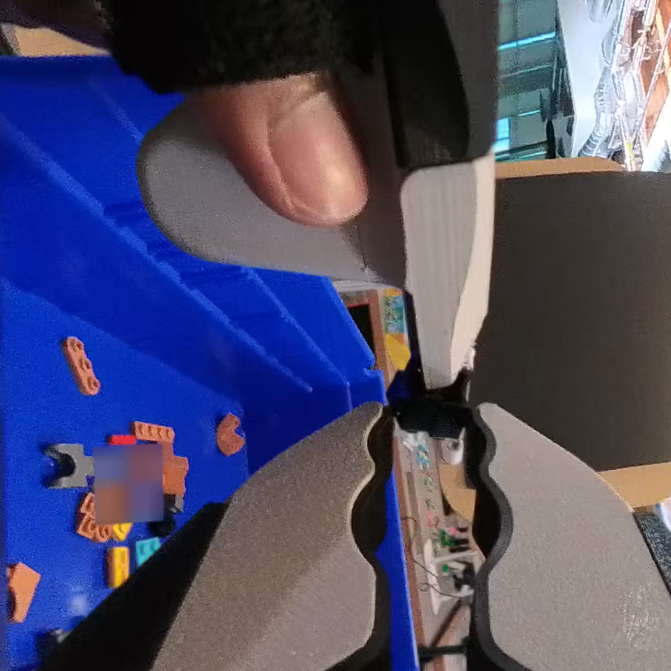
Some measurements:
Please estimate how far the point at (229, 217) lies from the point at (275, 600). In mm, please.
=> 65 millimetres
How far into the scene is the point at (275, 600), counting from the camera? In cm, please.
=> 7 centimetres
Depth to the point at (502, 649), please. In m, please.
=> 0.06 metres
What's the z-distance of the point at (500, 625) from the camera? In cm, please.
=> 7 centimetres
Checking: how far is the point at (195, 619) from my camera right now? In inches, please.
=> 3 inches
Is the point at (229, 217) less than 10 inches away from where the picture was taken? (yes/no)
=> Yes
